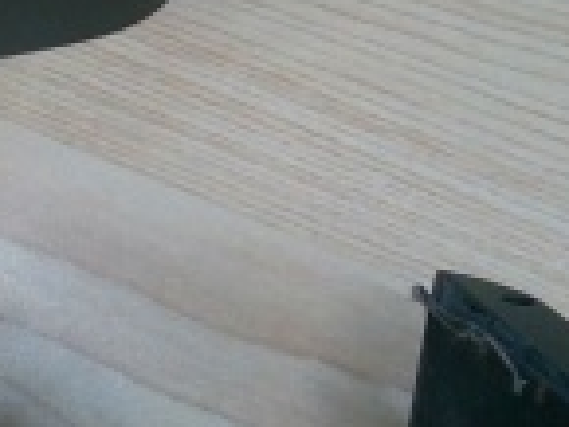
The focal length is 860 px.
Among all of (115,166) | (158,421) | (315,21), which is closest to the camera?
(158,421)

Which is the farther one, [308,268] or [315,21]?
[315,21]

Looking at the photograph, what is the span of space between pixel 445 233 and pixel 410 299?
13mm

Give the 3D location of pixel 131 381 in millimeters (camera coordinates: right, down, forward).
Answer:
(-20, 22, 108)

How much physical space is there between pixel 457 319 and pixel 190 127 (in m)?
0.061

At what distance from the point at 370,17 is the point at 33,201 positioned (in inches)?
2.67

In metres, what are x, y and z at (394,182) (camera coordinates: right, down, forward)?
(0.016, -0.004, 0.134)

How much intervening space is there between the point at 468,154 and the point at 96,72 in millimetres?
60

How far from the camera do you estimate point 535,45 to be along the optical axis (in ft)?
0.512

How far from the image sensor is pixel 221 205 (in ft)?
0.415

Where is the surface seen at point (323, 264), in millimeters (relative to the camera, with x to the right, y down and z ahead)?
(5, 7, 124)

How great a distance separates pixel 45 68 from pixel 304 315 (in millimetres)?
59

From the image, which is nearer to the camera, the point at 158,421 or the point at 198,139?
the point at 158,421

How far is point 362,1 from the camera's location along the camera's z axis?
0.514ft

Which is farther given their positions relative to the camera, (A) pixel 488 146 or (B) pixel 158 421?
(A) pixel 488 146

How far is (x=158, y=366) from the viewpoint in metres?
0.110

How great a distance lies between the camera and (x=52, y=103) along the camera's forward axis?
13.3 centimetres

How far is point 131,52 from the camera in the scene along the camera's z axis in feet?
0.466

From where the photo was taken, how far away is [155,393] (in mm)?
107

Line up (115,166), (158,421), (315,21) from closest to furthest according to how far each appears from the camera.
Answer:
(158,421) < (115,166) < (315,21)

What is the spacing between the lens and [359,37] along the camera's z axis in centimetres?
15.1

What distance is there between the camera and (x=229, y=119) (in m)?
0.137

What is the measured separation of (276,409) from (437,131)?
55 mm
